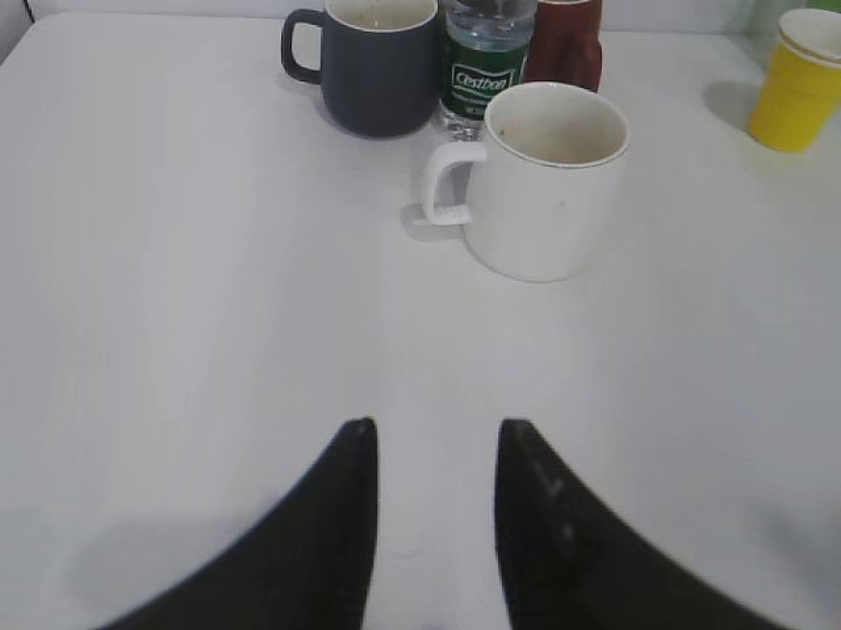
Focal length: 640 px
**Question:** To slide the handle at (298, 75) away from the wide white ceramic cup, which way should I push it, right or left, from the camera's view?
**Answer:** left

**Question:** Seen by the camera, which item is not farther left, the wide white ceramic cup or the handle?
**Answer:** the wide white ceramic cup

